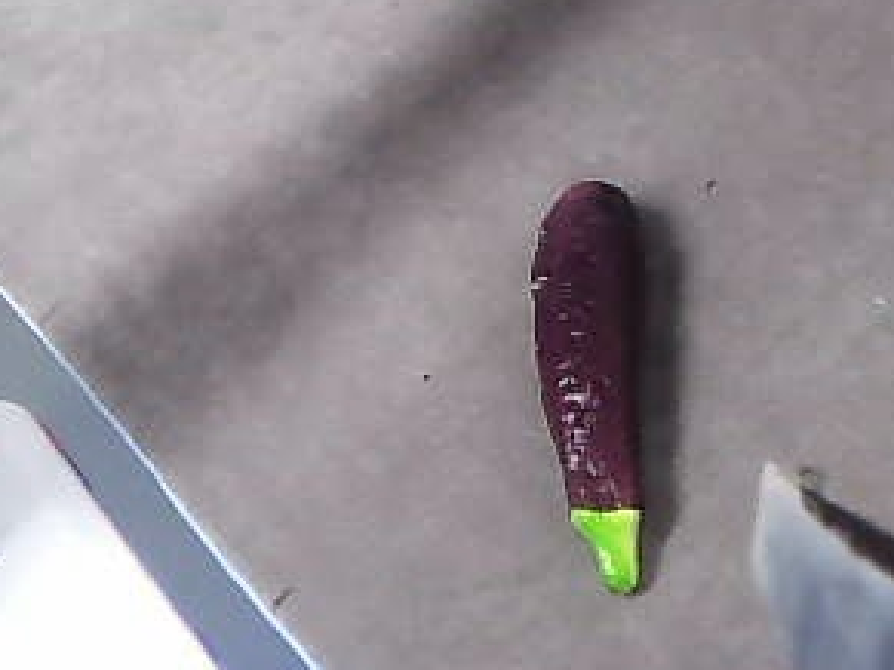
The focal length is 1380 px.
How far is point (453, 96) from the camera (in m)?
0.670
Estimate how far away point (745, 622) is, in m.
0.474
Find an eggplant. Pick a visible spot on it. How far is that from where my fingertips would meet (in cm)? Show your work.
Where the fingertips would meet: at (299, 514), depth: about 13.4 cm
Eggplant: at (588, 244), depth: about 54.2 cm
Forward = object depth - fingertip depth = 54.2 - 13.4 = 40.8 cm
Right of the fingertips: about 11.3 cm
Down from the fingertips: about -2.7 cm
Distance = sqrt(forward^2 + right^2 + down^2) = sqrt(40.8^2 + 11.3^2 + (-2.7)^2) = 42.4 cm
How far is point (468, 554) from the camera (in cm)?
53.2
